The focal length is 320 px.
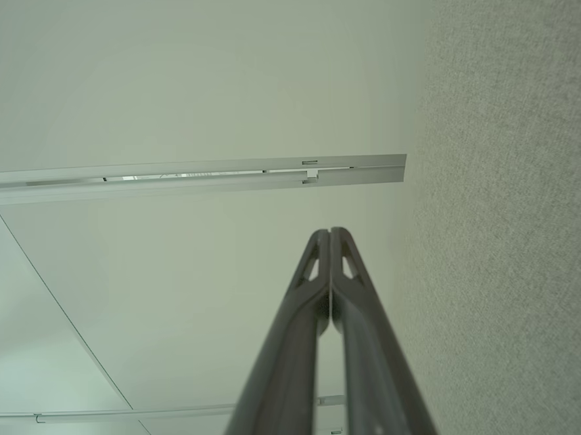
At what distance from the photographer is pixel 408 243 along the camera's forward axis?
1.239 ft

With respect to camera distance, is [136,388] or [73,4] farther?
[136,388]

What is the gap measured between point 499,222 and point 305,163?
57.1 centimetres

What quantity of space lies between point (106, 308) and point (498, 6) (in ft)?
3.68

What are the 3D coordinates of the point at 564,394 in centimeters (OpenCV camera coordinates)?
(13.3, 8.7, 14.5)

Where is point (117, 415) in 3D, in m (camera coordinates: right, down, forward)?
(-0.657, 0.758, 1.282)

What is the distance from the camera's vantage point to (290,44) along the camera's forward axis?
1.995 ft

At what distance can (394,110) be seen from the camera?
0.67 m

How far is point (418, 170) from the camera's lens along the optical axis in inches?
13.51

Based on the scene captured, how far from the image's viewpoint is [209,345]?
3.565ft

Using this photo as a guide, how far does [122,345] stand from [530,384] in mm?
1174

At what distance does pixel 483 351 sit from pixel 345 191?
1.911ft

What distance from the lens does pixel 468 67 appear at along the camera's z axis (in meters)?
0.22

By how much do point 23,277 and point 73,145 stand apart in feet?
1.45

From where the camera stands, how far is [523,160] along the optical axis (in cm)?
16.8

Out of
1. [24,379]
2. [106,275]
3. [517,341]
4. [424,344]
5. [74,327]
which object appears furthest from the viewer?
[24,379]

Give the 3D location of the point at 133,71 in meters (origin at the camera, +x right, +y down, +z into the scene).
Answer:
(-0.307, -0.288, 0.652)

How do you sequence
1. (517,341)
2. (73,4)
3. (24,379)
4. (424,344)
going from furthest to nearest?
(24,379) > (73,4) > (424,344) > (517,341)

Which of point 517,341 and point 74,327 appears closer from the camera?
point 517,341

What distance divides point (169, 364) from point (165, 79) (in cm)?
92.2

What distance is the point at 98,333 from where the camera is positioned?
1048 millimetres

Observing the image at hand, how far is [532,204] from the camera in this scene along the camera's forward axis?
0.16 metres

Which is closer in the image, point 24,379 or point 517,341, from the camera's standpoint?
point 517,341
